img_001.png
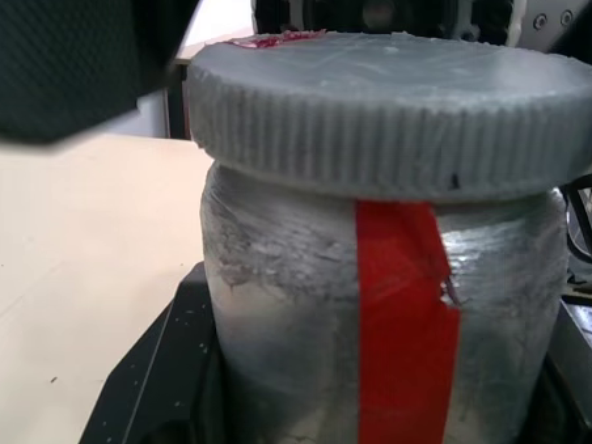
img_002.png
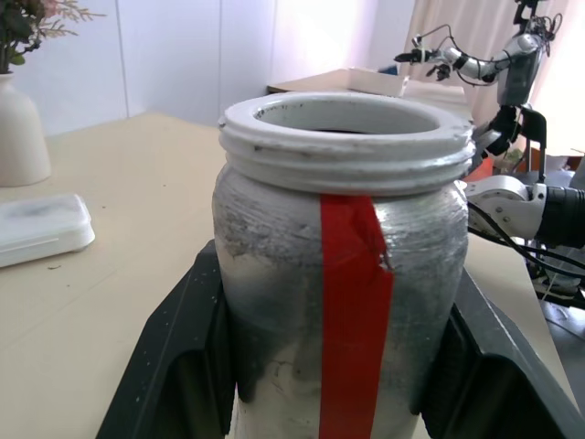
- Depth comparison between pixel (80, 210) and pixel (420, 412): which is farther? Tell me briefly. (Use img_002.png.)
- Between pixel (80, 210) and pixel (420, 412), the one lying at greater depth is pixel (80, 210).
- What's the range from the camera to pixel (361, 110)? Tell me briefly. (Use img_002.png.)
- From the lens, pixel (361, 110) is about 7.5 centimetres away.
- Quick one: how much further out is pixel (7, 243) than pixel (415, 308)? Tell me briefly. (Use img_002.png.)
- Seen from the camera, pixel (7, 243) lies further off than pixel (415, 308) by about 27.0 centimetres.
